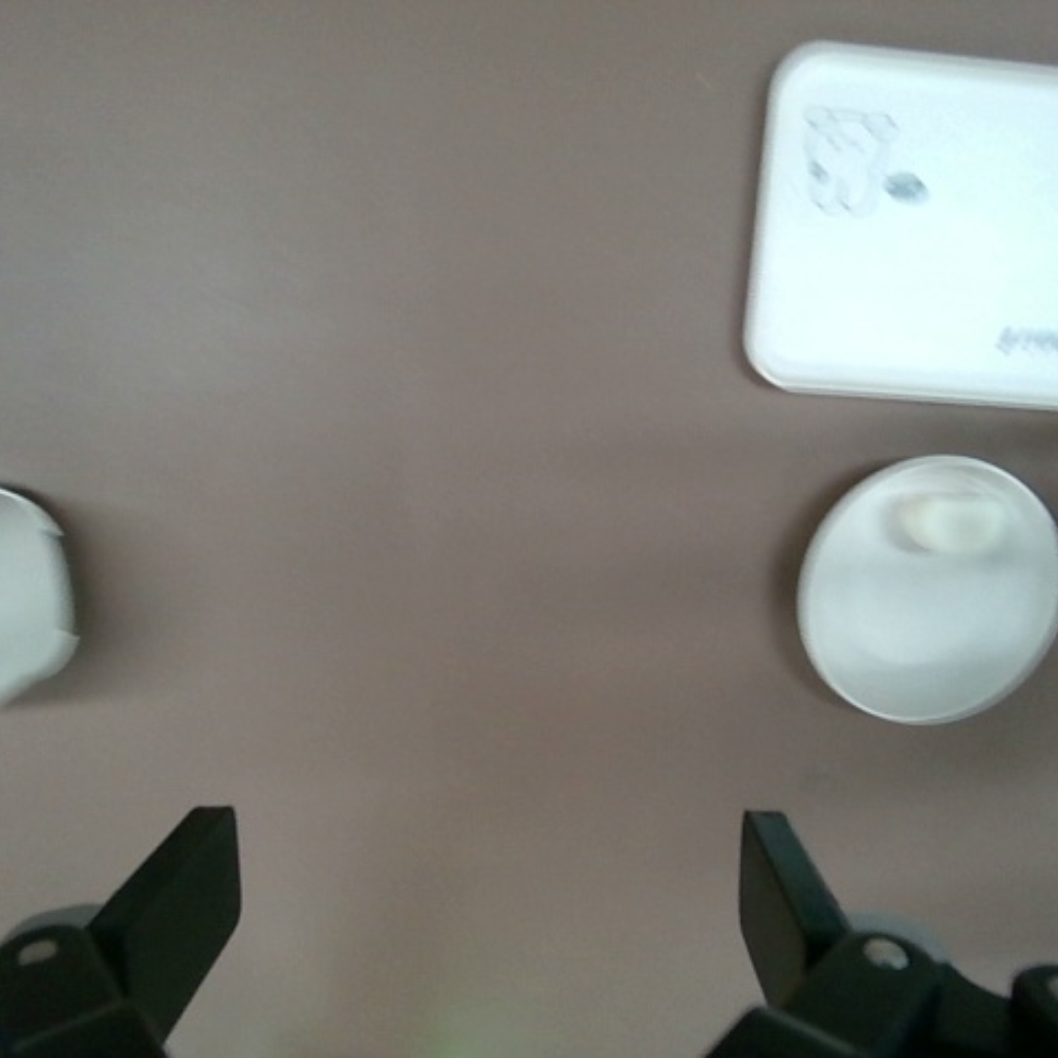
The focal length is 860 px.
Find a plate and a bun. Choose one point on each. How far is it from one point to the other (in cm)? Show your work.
Plate: at (933, 629), depth ≈ 64.3 cm
Bun: at (944, 521), depth ≈ 62.4 cm
Offset across the image ≈ 8.1 cm
Depth offset = 64.3 - 62.4 = 1.9 cm
Total distance = sqrt(offset across the image^2 + depth offset^2) = sqrt(8.1^2 + 1.9^2) = 8.3 cm
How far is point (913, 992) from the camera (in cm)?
9.7
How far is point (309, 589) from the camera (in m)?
0.601
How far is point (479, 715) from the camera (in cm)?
63.1
